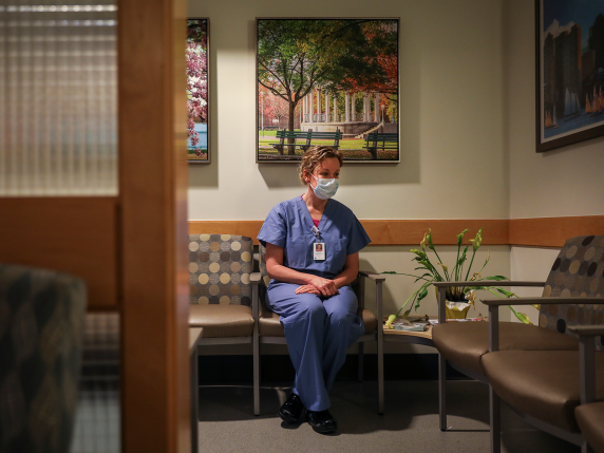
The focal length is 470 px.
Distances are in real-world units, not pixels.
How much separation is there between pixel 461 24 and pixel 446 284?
180 centimetres

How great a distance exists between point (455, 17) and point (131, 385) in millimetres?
3073

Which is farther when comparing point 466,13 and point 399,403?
point 466,13

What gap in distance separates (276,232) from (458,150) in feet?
4.46

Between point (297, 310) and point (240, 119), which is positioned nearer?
point (297, 310)

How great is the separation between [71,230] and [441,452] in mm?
1829

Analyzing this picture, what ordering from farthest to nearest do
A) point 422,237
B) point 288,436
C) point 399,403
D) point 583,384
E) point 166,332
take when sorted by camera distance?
point 422,237
point 399,403
point 288,436
point 583,384
point 166,332

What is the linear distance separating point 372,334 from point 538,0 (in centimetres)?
209

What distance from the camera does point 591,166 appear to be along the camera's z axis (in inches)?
90.8

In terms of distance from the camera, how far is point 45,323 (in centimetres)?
66

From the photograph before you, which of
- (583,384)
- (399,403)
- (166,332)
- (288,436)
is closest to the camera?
(166,332)

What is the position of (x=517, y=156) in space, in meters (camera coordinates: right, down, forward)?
(1.36, -0.44, 2.98)

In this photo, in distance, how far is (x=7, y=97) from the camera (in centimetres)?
80

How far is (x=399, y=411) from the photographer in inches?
96.9

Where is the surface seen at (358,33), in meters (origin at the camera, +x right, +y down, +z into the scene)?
(0.36, -1.24, 3.00)

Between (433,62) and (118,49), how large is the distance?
2.67m

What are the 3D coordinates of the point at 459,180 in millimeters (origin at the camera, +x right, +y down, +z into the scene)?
(1027, -303, 3070)

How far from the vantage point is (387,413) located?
243 cm

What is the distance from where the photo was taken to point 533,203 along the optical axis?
9.22 feet

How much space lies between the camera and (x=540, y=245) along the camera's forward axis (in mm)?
2731

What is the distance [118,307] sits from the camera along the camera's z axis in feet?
2.57

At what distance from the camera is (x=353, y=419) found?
236 centimetres

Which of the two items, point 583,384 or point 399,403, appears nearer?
point 583,384
